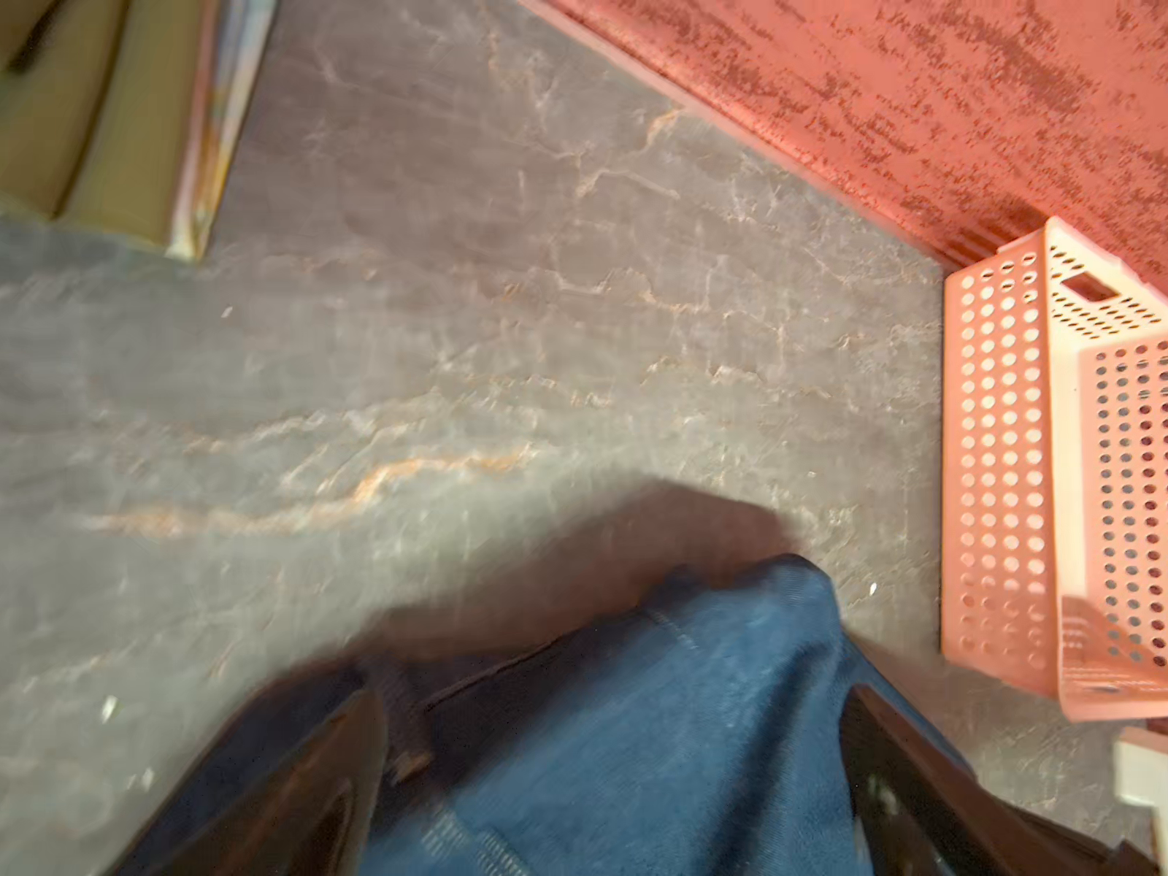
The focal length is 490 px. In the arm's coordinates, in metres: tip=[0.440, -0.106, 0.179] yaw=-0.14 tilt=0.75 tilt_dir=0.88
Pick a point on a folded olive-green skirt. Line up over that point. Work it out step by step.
Folded olive-green skirt: pixel (30, 114)
Where the gripper would land: (458, 596)
Offset right in the picture ≈ -0.148 m
Offset up in the picture ≈ 0.158 m
Picture right, in the arm's axes = (cos(yaw), sin(yaw)) = (cos(-0.14), sin(-0.14)) = (0.990, -0.140)
Picture up, in the arm's axes = (-sin(yaw), cos(yaw)) = (0.140, 0.990)
Move = offset right × picture right + offset up × picture up = -0.148 × (0.990, -0.140) + 0.158 × (0.140, 0.990) = (-0.124, 0.177) m
New position = tip + move = (0.440, -0.106) + (-0.124, 0.177) = (0.316, 0.071) m
Length of the move = √((-0.124)² + 0.177²) = 0.216 m
Already lined up (within 0.02 m)? 0.216 ≥ 0.02, so no
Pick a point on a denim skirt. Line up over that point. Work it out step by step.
Denim skirt: pixel (637, 720)
Where the gripper would land: (458, 596)
Offset right in the picture ≈ 0.069 m
Offset up in the picture ≈ -0.047 m
Picture right, in the arm's axes = (cos(yaw), sin(yaw)) = (cos(-0.14), sin(-0.14)) = (0.990, -0.140)
Picture up, in the arm's axes = (-sin(yaw), cos(yaw)) = (0.140, 0.990)
Move = offset right × picture right + offset up × picture up = 0.069 × (0.990, -0.140) + (-0.047) × (0.140, 0.990) = (0.062, -0.056) m
New position = tip + move = (0.440, -0.106) + (0.062, -0.056) = (0.502, -0.162) m
Length of the move = √(0.062² + (-0.056)²) = 0.084 m
Already lined up (within 0.02 m)? 0.084 ≥ 0.02, so no
